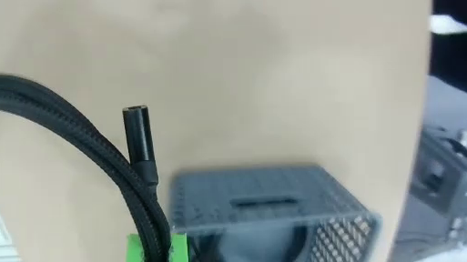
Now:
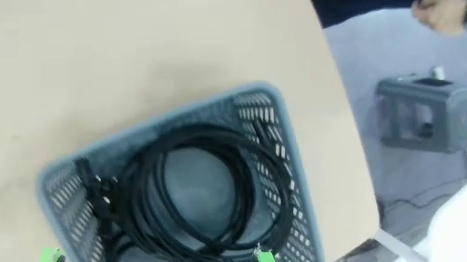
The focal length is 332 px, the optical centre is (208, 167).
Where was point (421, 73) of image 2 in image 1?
[450, 131]
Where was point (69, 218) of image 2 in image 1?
hidden
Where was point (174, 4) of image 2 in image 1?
[319, 71]
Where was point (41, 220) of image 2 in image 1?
[113, 217]
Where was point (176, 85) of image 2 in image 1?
[288, 146]
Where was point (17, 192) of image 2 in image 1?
[99, 187]
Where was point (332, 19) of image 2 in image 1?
hidden
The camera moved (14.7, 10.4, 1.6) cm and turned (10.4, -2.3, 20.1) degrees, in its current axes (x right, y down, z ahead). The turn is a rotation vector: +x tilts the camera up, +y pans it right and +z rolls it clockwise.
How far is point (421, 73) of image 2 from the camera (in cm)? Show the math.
Same point in image 1: (450, 131)
Lens distortion: too large to triangulate
Depth by eye ≈ 141.5 cm
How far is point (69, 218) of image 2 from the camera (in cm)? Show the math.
Same point in image 1: hidden, so can't triangulate
Depth by eye ≈ 29.0 cm
